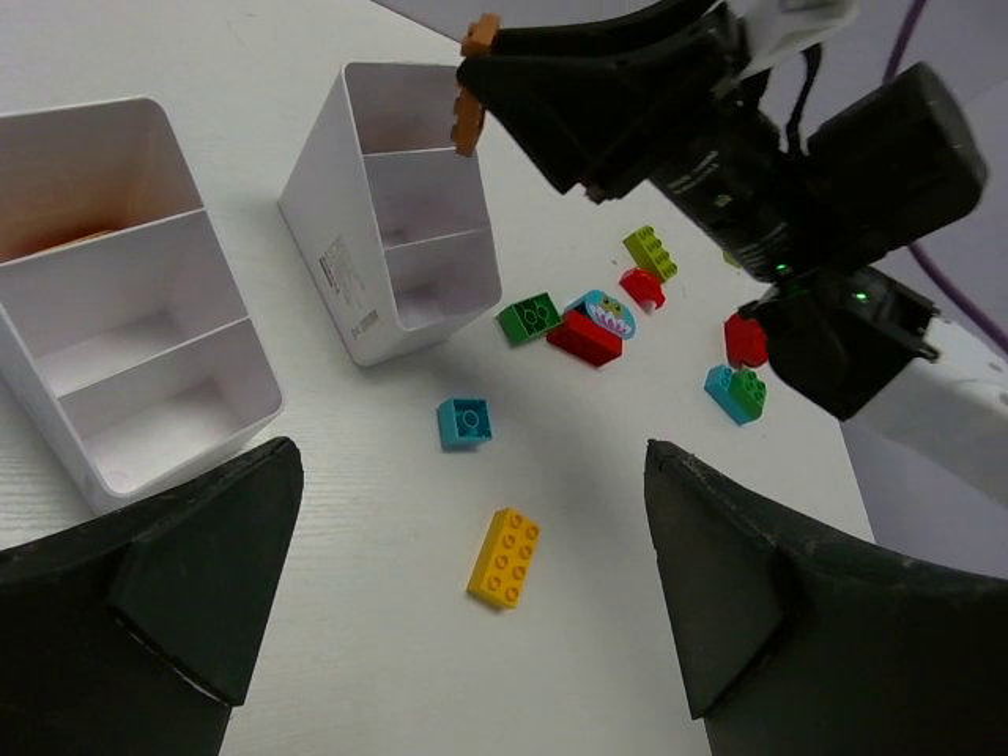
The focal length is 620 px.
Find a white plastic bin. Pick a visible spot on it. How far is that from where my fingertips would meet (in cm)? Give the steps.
Where the fingertips would meet: at (469, 453), depth: about 14.9 cm
White plastic bin: at (407, 279), depth: about 45.5 cm
Ahead = object depth - fingertip depth = 45.5 - 14.9 = 30.6 cm
Right of the fingertips: about -5.7 cm
Down from the fingertips: about -9.3 cm
Straight-line distance = sqrt(ahead^2 + right^2 + down^2) = sqrt(30.6^2 + (-5.7)^2 + (-9.3)^2) = 32.5 cm
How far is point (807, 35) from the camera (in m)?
0.26
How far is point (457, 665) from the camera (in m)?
0.41
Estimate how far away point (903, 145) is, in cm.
26.7
